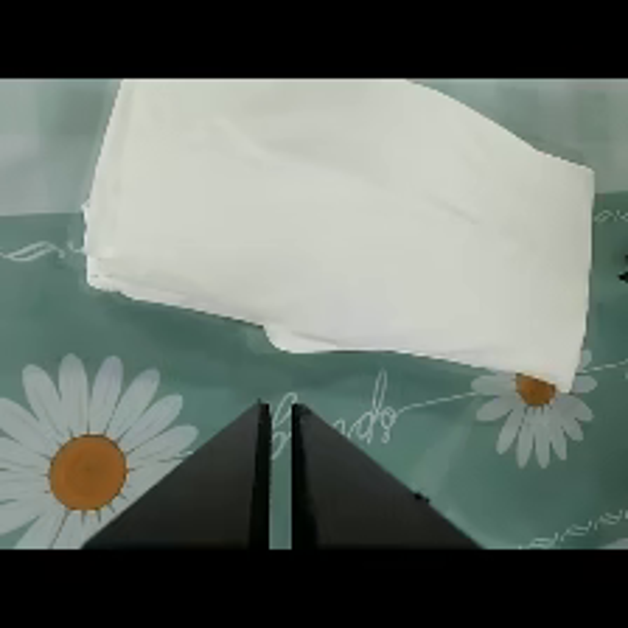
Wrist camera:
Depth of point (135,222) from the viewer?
Approx. 13.9 inches.
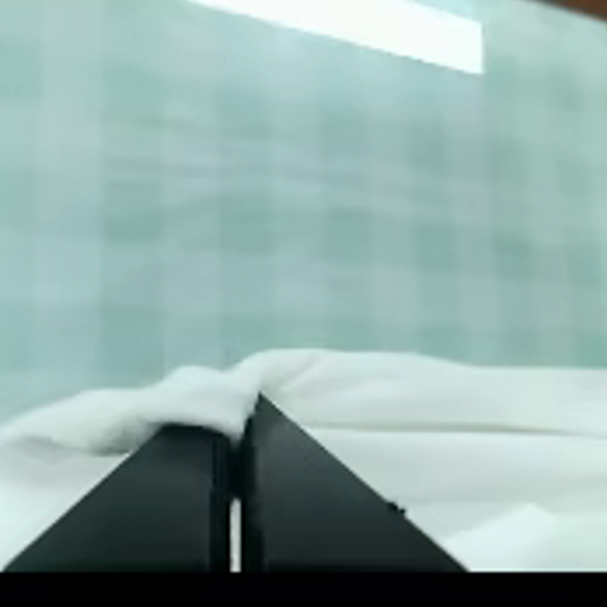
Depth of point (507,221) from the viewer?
Approx. 25.9 inches.
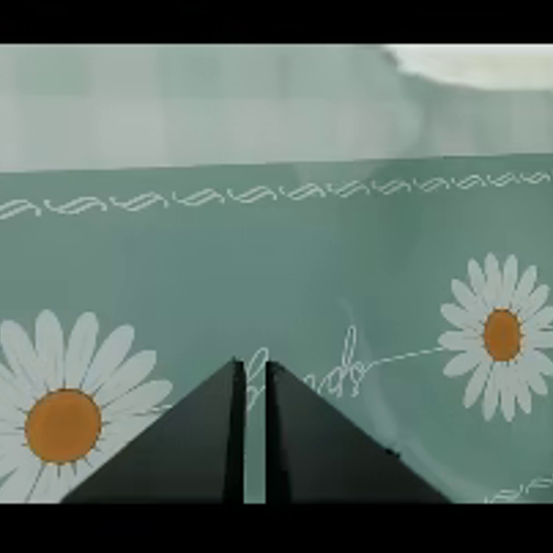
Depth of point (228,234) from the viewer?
Approx. 15.2 inches.
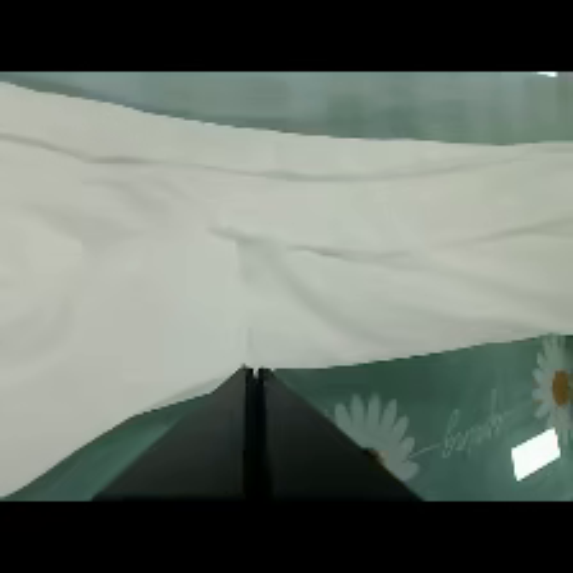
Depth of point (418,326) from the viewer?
Approx. 19.3 inches.
